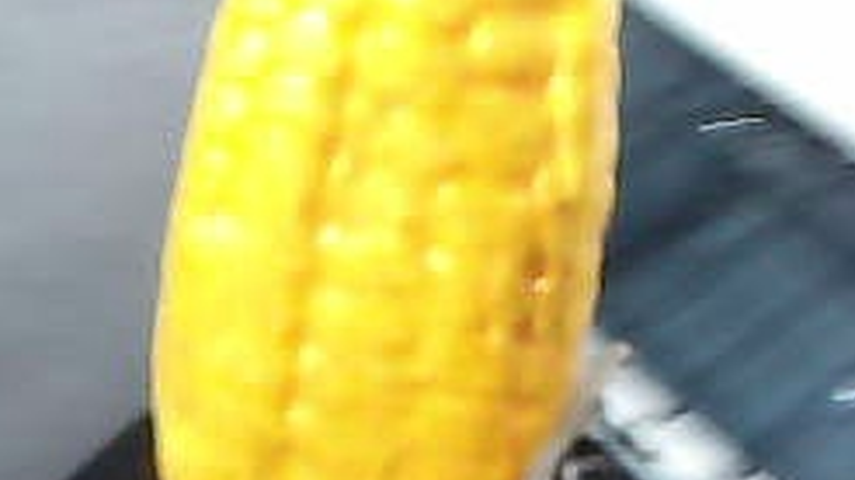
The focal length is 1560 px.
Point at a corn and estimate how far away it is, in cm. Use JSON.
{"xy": [391, 196], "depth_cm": 10.7}
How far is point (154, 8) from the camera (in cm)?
62.6
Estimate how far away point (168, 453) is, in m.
0.114
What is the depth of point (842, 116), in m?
0.285
